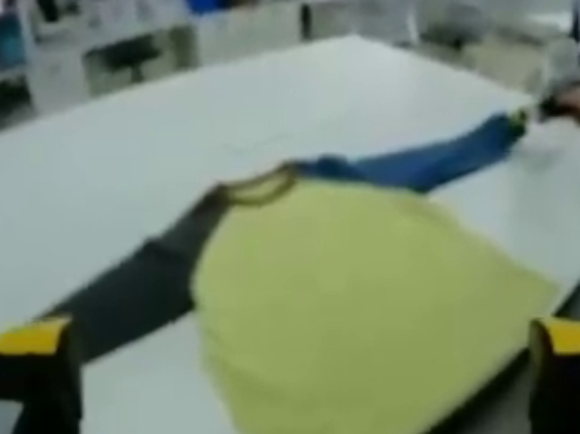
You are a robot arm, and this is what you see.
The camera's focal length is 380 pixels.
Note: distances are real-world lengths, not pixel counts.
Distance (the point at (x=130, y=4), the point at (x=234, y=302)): 2.373 metres
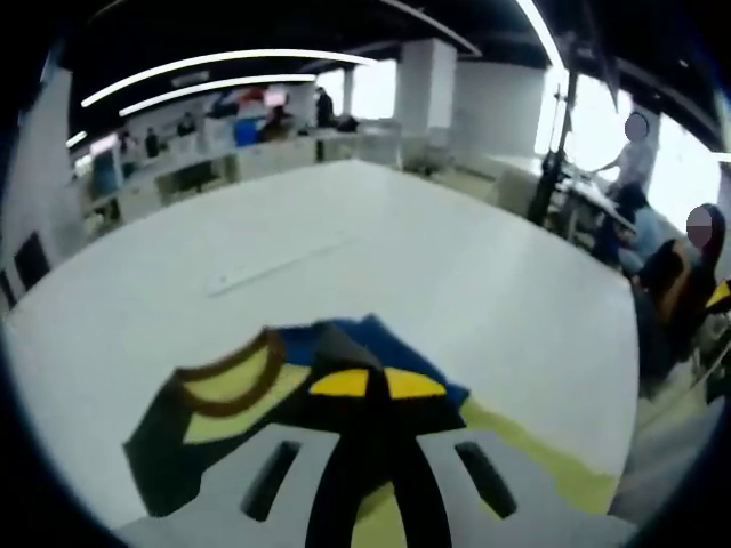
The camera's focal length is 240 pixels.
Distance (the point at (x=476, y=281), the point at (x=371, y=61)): 6.060 metres
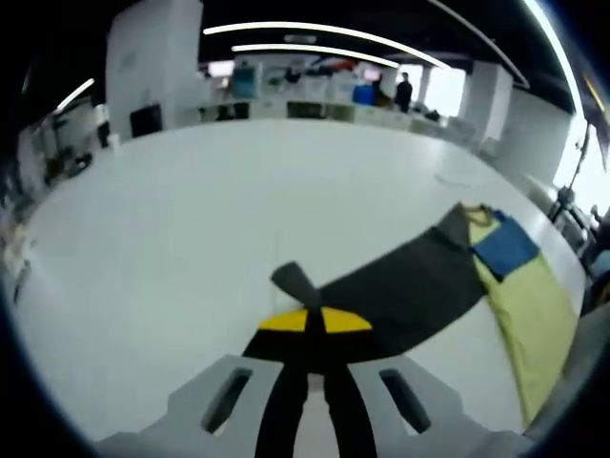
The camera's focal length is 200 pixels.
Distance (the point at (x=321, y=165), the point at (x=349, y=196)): 0.133 metres
